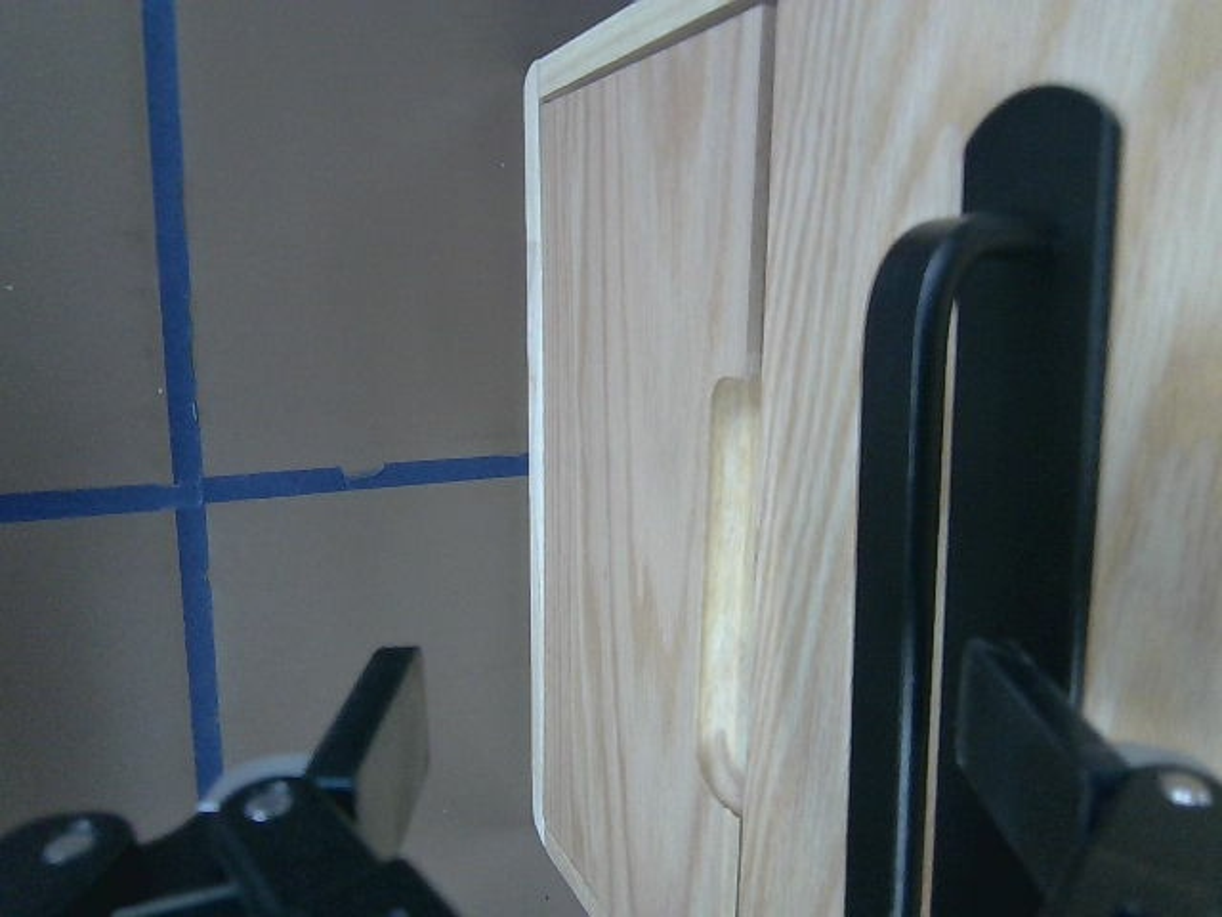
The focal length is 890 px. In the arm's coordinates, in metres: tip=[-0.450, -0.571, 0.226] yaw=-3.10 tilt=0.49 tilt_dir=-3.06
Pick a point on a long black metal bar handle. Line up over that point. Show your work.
Long black metal bar handle: at (923, 268)
Going straight down, the gripper lands at: (404, 466)
Error right in the image ≈ 0.024 m
Error up in the image ≈ 0.069 m
Image right, in the arm's axes = (cos(yaw), sin(yaw)) = (cos(-3.10), sin(-3.10)) = (-0.999, -0.042)
Image up, in the arm's axes = (-sin(yaw), cos(yaw)) = (0.042, -0.999)
Move = error right × image right + error up × image up = 0.024 × (-0.999, -0.042) + 0.069 × (0.042, -0.999) = (-0.021, -0.070) m
Goal = tip + move = (-0.450, -0.571) + (-0.021, -0.070) = (-0.471, -0.641) m
Distance to move = √((-0.021)² + (-0.070)²) = 0.073 m
Lined up before moving (within 0.02 m)? 0.073 ≥ 0.02, so no
